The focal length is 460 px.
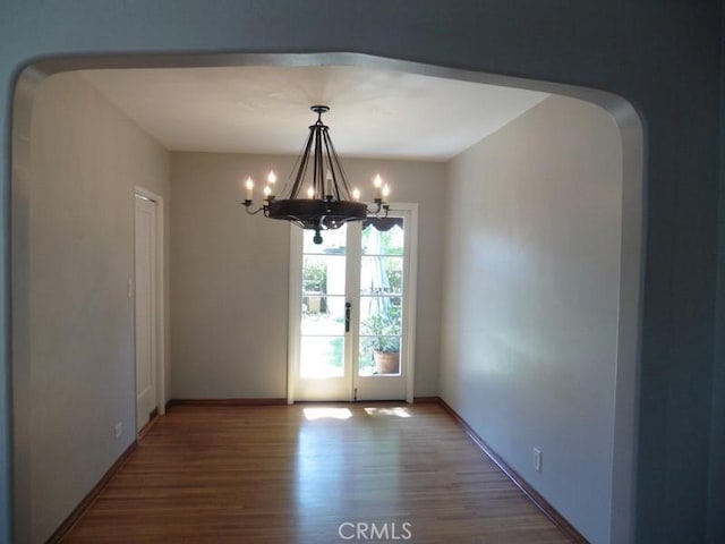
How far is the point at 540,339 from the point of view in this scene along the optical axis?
2873mm

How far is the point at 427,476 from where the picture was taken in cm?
322

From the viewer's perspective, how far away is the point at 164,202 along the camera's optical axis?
4.38 meters

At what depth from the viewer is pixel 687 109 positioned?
1674 mm

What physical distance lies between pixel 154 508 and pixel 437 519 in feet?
5.59

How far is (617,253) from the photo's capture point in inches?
87.2

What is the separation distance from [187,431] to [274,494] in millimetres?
1433

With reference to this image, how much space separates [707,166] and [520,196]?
4.96ft

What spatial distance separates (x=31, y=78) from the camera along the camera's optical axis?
153 cm

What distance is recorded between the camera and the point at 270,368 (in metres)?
4.73

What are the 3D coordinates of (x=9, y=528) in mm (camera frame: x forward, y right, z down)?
(1505, -1158, 842)

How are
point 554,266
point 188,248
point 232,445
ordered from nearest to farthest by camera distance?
1. point 554,266
2. point 232,445
3. point 188,248

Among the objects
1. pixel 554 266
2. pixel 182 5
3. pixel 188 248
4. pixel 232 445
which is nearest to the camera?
pixel 182 5

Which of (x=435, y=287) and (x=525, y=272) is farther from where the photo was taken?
(x=435, y=287)

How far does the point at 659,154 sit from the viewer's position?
1652mm

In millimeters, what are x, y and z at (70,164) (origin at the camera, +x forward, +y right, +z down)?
(2561, -1629, -598)

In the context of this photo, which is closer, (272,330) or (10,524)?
(10,524)

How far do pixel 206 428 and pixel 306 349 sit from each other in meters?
1.23

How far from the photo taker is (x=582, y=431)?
2.46 m

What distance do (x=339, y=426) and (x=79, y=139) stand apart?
2.99 m

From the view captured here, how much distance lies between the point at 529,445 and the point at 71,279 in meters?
2.99

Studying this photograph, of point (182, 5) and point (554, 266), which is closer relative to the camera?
point (182, 5)

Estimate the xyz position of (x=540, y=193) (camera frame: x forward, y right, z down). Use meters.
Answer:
(2.91, 1.13, -0.50)
